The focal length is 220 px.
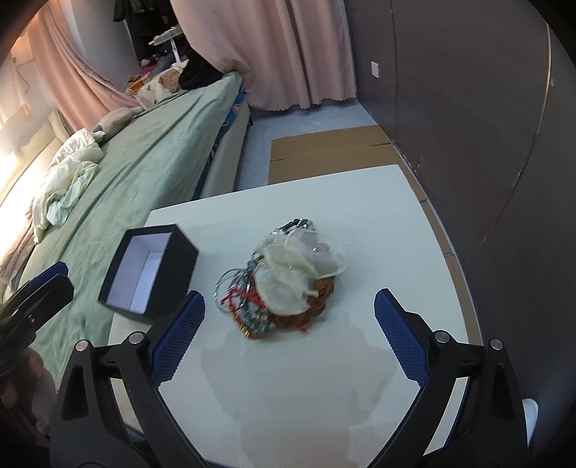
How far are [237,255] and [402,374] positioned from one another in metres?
0.226

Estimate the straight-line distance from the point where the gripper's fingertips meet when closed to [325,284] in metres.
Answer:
0.072

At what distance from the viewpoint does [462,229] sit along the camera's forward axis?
56.8cm

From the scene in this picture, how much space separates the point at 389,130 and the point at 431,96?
503 mm

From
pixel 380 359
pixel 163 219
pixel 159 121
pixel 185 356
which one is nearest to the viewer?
pixel 380 359

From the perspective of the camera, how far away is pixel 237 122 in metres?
1.106

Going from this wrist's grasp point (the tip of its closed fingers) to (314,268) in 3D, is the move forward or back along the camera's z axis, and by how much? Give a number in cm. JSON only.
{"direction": "forward", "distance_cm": 5.9}

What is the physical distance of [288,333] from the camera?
197mm

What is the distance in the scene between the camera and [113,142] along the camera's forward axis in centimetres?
102.0

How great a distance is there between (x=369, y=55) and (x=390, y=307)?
4.566 feet

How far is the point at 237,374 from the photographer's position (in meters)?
0.178

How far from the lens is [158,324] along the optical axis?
0.246 feet

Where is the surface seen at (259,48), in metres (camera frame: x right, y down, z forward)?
(-0.193, -1.184, 1.073)

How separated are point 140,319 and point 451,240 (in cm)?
88.8

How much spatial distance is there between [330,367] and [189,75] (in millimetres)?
1598

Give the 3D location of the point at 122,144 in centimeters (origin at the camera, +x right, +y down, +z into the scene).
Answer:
(-86.7, -44.8, 85.4)

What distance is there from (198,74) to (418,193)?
55.80 inches

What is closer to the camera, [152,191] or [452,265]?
[152,191]

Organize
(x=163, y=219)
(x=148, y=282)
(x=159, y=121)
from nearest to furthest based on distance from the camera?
(x=148, y=282) → (x=163, y=219) → (x=159, y=121)

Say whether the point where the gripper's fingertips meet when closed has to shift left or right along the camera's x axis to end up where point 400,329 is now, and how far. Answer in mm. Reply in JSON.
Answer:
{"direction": "right", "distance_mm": 45}

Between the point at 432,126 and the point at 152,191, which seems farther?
the point at 432,126

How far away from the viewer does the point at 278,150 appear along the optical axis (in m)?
1.224

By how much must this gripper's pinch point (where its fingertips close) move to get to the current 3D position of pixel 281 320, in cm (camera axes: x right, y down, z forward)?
(-0.8, 4.7, 6.4)

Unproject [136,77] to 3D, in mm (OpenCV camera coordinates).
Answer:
(-1563, -1566, 1447)

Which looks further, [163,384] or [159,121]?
[159,121]

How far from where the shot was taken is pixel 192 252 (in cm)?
26.8

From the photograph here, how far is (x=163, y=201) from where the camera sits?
0.437m
